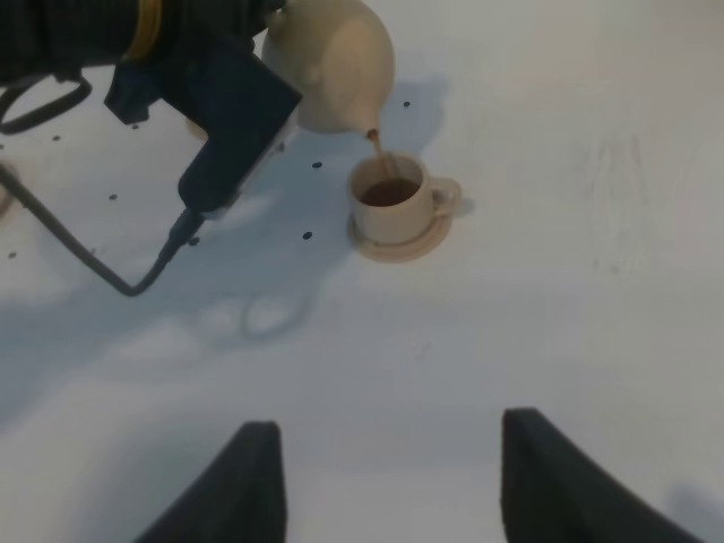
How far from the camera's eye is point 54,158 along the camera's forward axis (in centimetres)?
65.0

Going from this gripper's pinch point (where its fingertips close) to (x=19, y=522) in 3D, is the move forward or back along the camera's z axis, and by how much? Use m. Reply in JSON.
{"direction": "back", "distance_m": 0.032}

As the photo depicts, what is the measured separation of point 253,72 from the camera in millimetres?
292

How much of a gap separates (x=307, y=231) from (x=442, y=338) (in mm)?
147

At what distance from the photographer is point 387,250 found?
0.471 m

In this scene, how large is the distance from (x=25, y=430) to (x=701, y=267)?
437 mm

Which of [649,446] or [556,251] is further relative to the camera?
[556,251]

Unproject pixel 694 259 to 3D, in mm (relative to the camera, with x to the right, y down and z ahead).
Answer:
(202, -10, 416)

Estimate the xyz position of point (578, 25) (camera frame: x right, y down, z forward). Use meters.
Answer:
(0.189, -0.217, 0.596)

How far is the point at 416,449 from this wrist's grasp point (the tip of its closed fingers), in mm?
268

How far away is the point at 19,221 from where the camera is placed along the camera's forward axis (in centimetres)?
60.1

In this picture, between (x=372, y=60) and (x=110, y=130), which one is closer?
(x=372, y=60)

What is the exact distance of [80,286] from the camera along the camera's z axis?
1.733ft

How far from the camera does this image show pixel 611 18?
1.939 ft

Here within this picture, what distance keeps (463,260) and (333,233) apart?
10.2 cm

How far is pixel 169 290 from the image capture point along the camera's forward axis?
0.504m

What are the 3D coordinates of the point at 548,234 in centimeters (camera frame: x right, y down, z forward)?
(12.5, -2.7, 45.5)

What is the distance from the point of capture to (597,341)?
1.298ft

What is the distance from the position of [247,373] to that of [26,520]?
1.159 feet

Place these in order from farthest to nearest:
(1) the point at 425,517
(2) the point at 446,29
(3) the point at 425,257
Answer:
1. (2) the point at 446,29
2. (3) the point at 425,257
3. (1) the point at 425,517

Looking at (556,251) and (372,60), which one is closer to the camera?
(372,60)

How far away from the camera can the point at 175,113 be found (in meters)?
0.653

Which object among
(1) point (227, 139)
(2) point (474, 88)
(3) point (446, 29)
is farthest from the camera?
(3) point (446, 29)

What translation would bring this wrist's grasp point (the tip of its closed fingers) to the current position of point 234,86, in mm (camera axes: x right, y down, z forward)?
(-59, -112, 177)

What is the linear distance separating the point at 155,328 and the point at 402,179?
202mm

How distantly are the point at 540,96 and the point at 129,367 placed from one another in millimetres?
373

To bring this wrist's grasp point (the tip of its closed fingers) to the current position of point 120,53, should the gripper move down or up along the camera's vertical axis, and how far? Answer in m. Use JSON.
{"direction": "up", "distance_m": 0.123}
